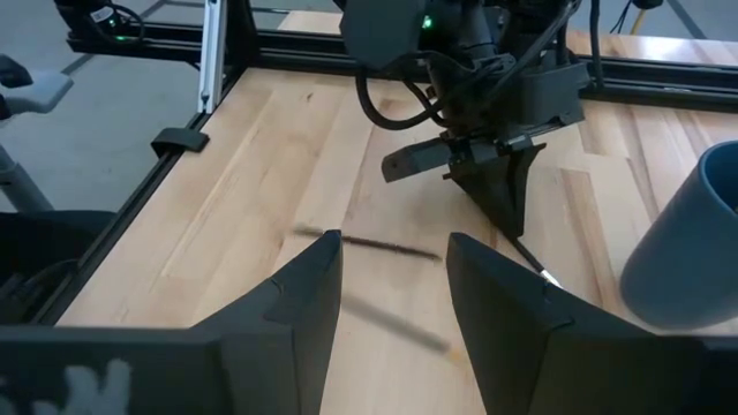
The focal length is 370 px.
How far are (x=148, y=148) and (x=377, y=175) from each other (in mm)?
1637

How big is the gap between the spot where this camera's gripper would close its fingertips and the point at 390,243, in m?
0.22

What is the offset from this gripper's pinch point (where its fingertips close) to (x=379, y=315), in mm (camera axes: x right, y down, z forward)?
(0, 63, 178)

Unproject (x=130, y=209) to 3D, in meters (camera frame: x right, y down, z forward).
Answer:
(-0.229, 0.000, 0.361)

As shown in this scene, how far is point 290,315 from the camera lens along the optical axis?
0.06 metres

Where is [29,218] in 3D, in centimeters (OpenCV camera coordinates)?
(-68.0, 1.8, 74.6)

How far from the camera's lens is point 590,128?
0.42 metres

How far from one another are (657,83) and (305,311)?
1.864ft

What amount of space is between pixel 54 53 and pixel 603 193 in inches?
117.14

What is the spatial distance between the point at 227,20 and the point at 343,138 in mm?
223

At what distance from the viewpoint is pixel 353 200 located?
362 millimetres

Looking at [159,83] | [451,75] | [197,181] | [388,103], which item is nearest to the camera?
[451,75]

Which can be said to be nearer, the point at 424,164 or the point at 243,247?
the point at 424,164

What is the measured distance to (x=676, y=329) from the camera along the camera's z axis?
0.879 ft

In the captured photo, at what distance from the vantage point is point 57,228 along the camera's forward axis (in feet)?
2.40

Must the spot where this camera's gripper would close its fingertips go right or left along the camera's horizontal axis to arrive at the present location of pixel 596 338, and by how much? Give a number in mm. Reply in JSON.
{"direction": "right", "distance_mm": 20}

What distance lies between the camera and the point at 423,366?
26.3cm

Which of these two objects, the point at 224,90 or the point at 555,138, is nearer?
the point at 555,138

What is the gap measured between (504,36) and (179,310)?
32.8 cm

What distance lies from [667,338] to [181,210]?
38.2 cm

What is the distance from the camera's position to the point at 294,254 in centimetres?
32.4

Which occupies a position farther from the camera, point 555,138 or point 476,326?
point 555,138

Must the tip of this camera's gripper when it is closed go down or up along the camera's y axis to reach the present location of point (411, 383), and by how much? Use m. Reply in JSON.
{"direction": "down", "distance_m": 0.101}

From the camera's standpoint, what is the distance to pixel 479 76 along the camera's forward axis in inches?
10.70

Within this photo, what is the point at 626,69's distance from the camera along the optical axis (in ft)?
1.54

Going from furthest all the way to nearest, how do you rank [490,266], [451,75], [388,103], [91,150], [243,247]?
[91,150] → [388,103] → [243,247] → [451,75] → [490,266]

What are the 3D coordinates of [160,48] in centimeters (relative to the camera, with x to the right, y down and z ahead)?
(-29.4, -23.0, 53.0)
